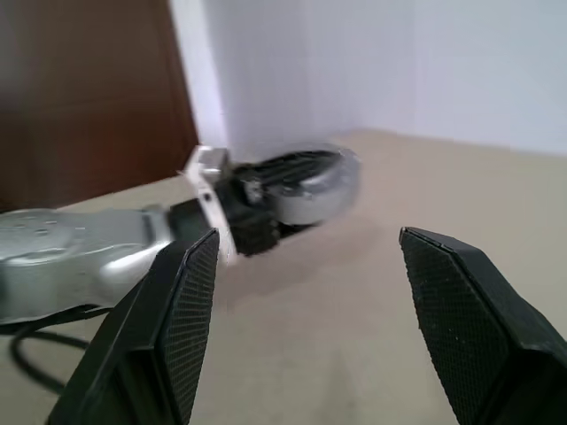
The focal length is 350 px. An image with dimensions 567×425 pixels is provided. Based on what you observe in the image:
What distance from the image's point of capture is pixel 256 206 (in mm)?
211

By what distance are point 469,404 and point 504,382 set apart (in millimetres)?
13

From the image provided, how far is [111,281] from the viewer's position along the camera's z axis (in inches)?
7.38

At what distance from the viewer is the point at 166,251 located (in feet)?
0.257

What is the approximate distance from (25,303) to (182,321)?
157mm

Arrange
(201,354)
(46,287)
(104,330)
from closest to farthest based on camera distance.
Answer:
1. (104,330)
2. (201,354)
3. (46,287)

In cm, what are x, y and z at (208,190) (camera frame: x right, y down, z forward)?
(-4.4, -1.4, 21.6)

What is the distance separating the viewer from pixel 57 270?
0.581 feet

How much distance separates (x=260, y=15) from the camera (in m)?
0.898

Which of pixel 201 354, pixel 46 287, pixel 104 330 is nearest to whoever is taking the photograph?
pixel 104 330

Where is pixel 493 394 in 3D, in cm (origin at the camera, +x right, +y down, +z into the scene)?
(3.9, 3.3, 6.3)

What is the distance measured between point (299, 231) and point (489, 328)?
177 mm

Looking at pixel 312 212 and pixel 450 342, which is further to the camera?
pixel 312 212

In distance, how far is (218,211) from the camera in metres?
0.210

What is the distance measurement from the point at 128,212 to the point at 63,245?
0.046 m

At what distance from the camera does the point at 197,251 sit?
0.081 meters

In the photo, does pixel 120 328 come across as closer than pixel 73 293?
Yes

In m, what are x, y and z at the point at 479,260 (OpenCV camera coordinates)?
(0.043, 0.010, 0.074)

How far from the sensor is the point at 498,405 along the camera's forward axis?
0.063 m

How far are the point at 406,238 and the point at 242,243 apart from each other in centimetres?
12.7

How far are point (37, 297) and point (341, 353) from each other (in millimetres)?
177

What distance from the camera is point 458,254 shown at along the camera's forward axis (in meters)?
0.075

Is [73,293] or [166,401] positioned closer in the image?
[166,401]
